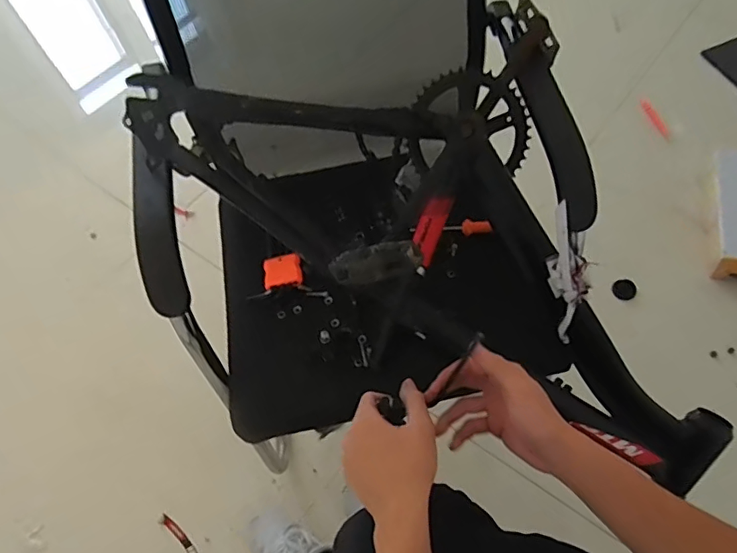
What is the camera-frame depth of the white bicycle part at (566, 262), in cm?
63.7
